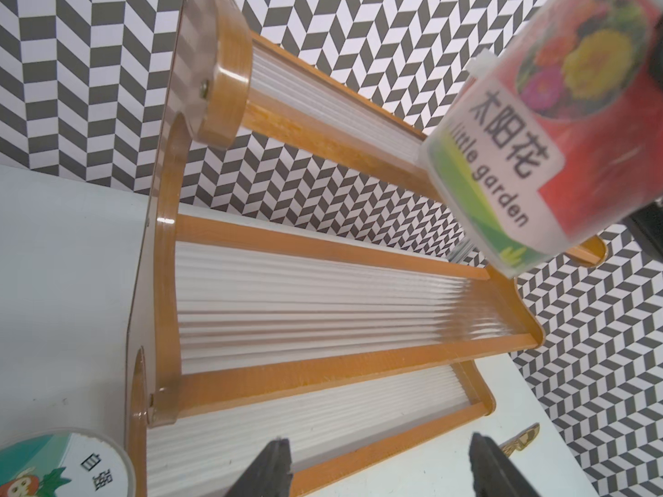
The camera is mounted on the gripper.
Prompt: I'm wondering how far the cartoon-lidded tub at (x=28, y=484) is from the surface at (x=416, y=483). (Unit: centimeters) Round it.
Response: 36

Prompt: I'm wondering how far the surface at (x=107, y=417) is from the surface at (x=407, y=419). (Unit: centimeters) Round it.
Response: 34

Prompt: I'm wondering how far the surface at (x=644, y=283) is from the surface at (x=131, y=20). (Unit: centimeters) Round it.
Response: 87

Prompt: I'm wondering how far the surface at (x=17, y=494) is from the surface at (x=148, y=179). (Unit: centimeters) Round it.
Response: 39

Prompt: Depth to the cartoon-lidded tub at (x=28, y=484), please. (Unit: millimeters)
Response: 173

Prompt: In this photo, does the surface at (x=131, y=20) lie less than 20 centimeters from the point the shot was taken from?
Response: No

